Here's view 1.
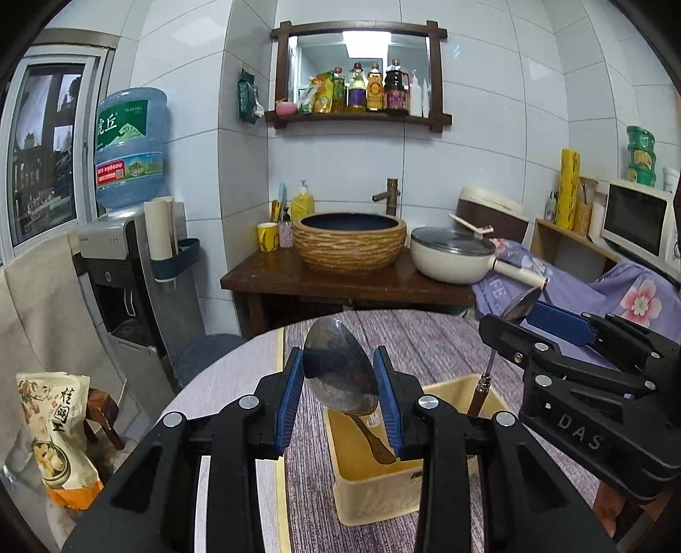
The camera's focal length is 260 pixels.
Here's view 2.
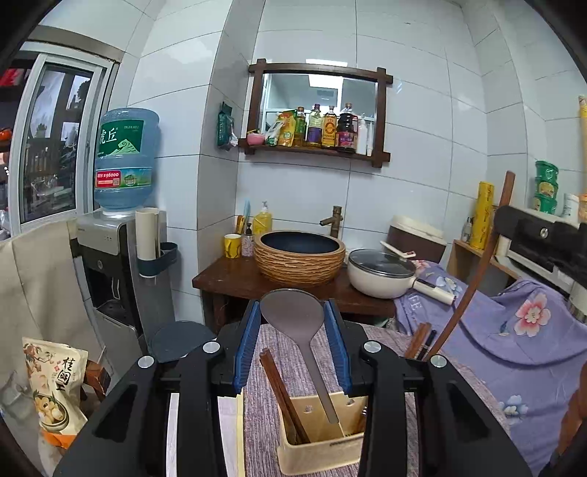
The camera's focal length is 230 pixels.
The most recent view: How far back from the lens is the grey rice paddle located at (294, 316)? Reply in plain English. It's about 122 mm away.
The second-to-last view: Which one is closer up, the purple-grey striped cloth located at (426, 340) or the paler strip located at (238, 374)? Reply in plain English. That's the paler strip.
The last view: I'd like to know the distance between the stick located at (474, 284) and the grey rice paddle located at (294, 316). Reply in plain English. approx 137 mm
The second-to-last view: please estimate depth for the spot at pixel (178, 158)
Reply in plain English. Looks like 685 mm.
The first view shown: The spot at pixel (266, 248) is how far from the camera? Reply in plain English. I'd say 1019 mm.
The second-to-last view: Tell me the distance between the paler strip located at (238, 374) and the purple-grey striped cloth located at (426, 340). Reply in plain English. Straight line: 360 mm.
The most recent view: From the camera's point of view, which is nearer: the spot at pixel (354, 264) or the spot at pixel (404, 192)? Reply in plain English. The spot at pixel (354, 264) is closer to the camera.
